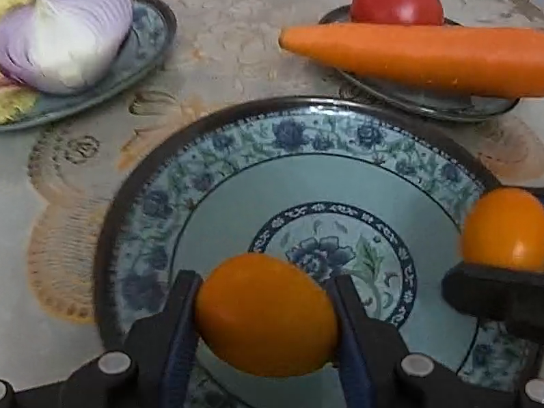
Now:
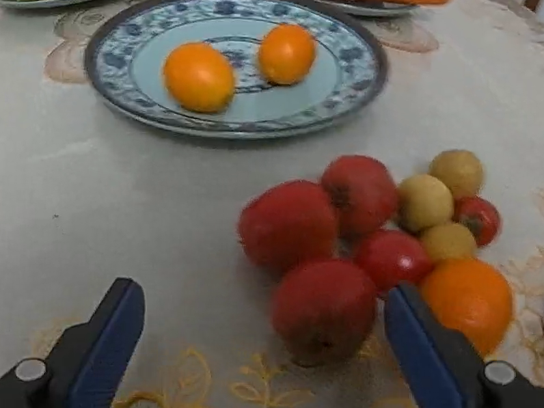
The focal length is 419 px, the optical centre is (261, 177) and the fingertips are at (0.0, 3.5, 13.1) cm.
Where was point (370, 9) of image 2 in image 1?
[468, 112]
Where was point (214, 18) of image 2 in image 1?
[276, 158]
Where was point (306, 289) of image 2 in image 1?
out of view
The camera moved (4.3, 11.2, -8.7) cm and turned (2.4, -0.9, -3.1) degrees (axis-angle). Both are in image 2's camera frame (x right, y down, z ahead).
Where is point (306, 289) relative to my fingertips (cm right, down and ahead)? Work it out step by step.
Same point in image 1: out of view, so can't triangulate
Depth by eye ~ 11.4 cm
Right of the camera = (x - centre x) * depth / focal length = (306 - 261) * 11.4 / 419 = 1.2 cm
Down from the camera = (y - centre y) * depth / focal length = (289 - 177) * 11.4 / 419 = 3.0 cm
From the fingertips = (right, down, depth) - fingertips = (1.2, 3.0, 11.4) - (0.0, 3.5, 13.1) = (1.2, -0.5, -1.7) cm
Between the fingers? yes
